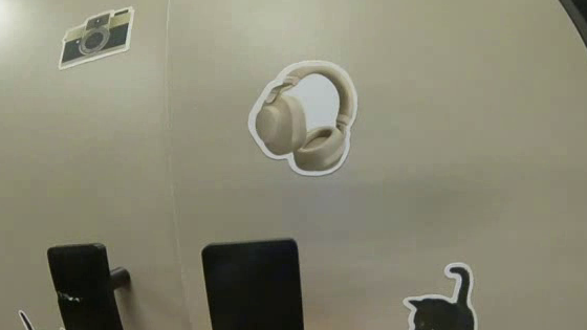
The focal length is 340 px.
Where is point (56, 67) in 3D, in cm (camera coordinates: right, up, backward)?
(-14.2, 7.8, -16.2)

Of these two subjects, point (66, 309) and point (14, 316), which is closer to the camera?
point (66, 309)

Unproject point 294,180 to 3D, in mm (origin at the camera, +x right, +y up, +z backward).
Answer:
(0, -8, -150)

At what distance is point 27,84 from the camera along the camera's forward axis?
0.529 ft

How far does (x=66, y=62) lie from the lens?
0.533 feet

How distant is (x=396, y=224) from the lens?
14.6cm

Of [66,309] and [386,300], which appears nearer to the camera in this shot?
[66,309]

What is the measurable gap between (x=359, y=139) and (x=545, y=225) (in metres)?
0.118

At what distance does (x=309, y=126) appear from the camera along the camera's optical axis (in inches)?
6.03

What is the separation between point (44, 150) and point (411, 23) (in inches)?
8.60

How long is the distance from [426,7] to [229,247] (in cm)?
17.8

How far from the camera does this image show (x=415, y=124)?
0.153 metres

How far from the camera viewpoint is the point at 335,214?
14.8cm

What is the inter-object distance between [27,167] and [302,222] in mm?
164

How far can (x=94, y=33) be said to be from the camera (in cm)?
16.5

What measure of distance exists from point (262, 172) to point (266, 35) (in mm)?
81

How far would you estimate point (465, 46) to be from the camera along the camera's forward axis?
16.0 centimetres

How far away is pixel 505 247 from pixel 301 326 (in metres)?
0.116

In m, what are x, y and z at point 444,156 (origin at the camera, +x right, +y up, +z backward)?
(0.073, 0.007, -0.151)

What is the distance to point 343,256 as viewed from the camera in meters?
0.145
